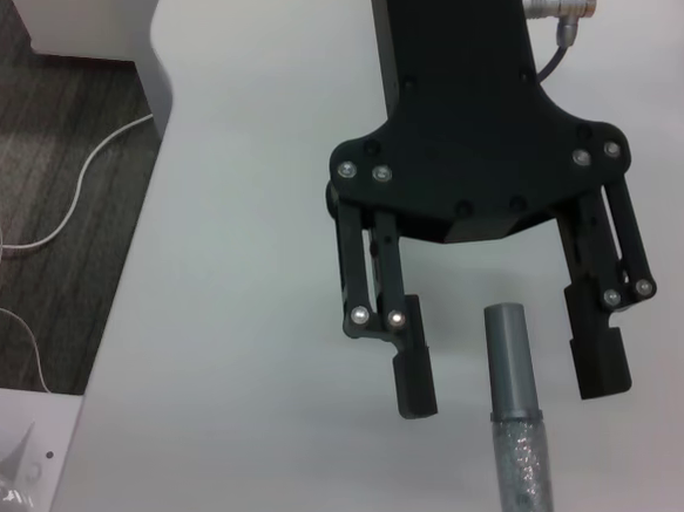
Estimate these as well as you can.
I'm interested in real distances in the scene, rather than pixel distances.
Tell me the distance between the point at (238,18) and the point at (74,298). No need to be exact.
~89cm
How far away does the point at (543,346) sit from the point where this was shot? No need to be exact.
Roughly 29cm.
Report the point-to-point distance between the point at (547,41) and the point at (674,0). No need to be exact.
Best guess: 8cm.
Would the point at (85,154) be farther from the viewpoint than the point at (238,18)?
yes
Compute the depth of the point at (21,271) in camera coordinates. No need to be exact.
I'd say 120cm.
